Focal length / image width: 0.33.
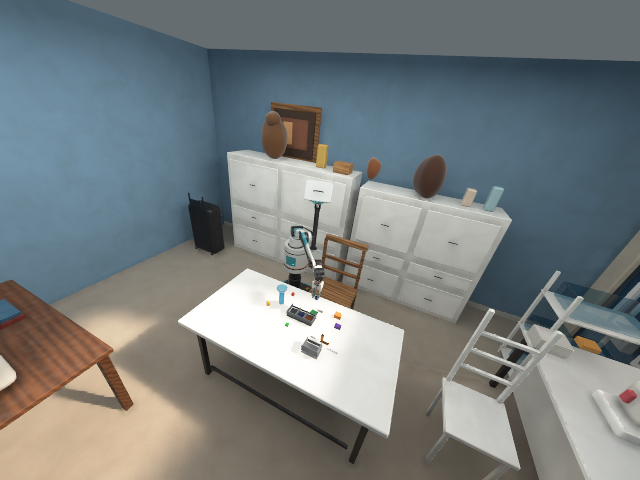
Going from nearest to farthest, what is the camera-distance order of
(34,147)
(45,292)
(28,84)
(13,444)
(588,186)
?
1. (13,444)
2. (28,84)
3. (34,147)
4. (588,186)
5. (45,292)

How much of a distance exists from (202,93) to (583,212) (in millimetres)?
5362

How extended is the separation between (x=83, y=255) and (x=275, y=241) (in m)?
2.408

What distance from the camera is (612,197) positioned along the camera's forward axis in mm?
2427

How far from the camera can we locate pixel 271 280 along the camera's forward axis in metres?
2.400

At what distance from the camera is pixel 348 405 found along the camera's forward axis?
143.8cm

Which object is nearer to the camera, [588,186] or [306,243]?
[306,243]

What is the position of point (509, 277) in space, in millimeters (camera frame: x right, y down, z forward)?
(2575, 510, 3139)

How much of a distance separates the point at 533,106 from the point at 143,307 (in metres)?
4.927

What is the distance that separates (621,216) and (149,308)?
5.421 metres

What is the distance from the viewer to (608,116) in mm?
2217

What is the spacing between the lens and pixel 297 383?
1.521 m

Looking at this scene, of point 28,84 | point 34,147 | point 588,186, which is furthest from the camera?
point 588,186

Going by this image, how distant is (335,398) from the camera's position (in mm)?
1465

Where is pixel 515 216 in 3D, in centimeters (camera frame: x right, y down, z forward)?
(240.0, -28.9, 283.6)

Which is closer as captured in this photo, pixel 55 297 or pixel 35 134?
pixel 35 134

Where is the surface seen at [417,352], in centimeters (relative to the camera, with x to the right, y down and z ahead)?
(113.5, 130.9, 268.9)

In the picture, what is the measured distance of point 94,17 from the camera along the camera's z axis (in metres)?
2.409

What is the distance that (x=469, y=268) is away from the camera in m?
2.747

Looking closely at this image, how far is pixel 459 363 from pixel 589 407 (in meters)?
0.790

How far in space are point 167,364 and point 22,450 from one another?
919mm

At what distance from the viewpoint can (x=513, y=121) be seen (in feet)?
8.208
